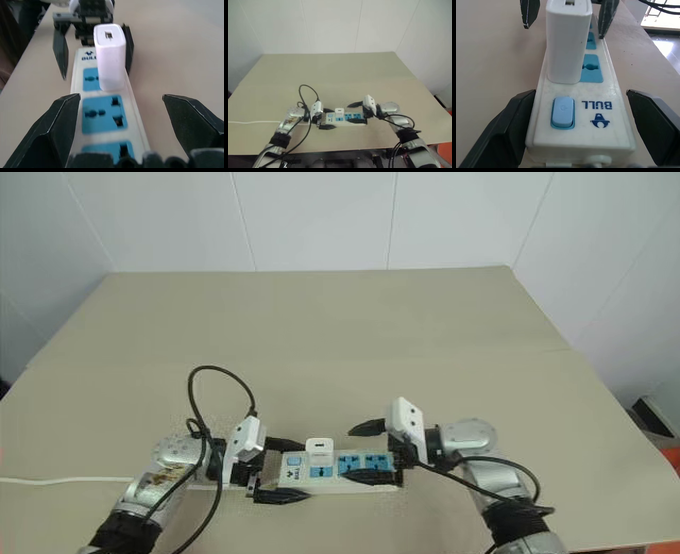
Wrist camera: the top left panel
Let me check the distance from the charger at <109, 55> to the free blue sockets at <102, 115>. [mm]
Just about 49 mm.
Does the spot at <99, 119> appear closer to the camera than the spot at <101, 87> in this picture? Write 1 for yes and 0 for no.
1
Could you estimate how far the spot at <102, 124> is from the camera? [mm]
107 mm from the camera.
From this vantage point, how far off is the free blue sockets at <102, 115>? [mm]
Approximately 114 mm.
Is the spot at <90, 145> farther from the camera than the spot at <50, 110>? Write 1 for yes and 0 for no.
1
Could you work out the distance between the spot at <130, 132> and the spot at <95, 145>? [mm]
Looks like 28 mm.
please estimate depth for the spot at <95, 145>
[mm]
96 mm from the camera.
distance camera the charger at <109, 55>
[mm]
The charger at <109, 55> sits about 107 mm away.
